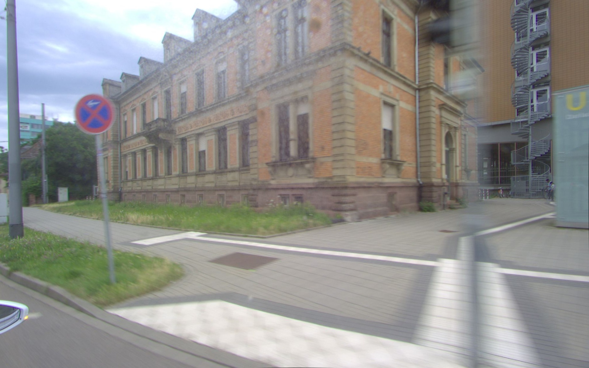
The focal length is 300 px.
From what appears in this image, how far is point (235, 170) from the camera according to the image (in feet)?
58.6

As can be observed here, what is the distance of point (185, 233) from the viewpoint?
9918 mm

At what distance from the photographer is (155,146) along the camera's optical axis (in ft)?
88.4

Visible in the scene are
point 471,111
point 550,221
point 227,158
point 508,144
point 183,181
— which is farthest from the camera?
point 508,144

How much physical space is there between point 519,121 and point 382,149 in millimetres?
25322

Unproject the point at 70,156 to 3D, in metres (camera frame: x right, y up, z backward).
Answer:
(-30.29, 4.29, -40.71)

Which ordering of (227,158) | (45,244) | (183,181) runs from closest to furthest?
1. (45,244)
2. (227,158)
3. (183,181)

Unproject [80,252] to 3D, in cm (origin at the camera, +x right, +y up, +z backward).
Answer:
(-464, -130, -650)

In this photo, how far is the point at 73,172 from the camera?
4254 cm

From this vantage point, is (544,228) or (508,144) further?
(508,144)

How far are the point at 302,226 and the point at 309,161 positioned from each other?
11.8 ft

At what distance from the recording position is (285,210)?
12.4 m

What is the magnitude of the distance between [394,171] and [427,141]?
123 inches

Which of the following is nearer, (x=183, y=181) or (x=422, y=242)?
(x=422, y=242)

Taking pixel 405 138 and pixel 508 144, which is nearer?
pixel 405 138

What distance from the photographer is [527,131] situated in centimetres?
3010

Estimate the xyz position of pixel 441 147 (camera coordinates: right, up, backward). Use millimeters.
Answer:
(8330, 2280, -17130)

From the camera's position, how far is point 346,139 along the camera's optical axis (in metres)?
11.7

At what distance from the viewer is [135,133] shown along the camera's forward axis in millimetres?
29789

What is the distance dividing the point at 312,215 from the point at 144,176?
23228mm

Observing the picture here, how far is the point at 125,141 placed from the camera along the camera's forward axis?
31613mm

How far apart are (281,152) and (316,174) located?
277 centimetres

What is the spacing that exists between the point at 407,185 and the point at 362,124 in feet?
15.4
